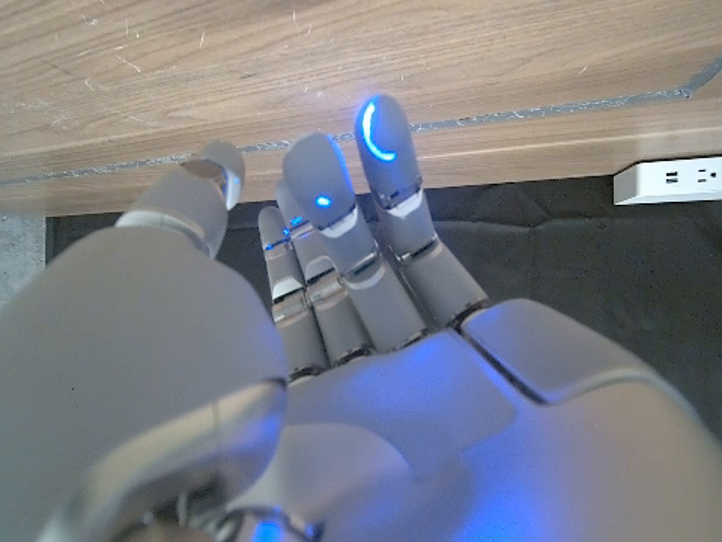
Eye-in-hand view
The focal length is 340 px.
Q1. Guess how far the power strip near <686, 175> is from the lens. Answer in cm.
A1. 48.1 cm

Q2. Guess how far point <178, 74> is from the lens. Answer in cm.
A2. 26.2 cm

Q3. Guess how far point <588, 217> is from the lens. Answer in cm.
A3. 56.9 cm

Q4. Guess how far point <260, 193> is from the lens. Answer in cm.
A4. 63.8 cm

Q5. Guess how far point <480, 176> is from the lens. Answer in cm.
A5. 55.2 cm

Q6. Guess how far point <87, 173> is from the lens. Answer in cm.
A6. 50.0 cm

